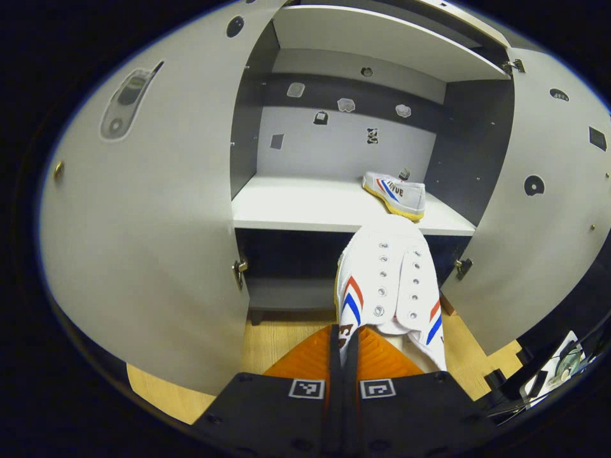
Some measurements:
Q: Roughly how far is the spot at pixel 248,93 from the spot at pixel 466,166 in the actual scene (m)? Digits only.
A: 0.506
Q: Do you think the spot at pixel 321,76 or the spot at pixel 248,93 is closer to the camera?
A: spot at pixel 248,93
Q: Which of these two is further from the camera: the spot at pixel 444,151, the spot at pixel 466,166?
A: spot at pixel 444,151
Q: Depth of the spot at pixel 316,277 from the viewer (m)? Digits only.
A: 0.463
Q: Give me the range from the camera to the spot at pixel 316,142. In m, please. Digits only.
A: 0.474
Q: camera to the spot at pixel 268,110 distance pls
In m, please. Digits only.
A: 0.418
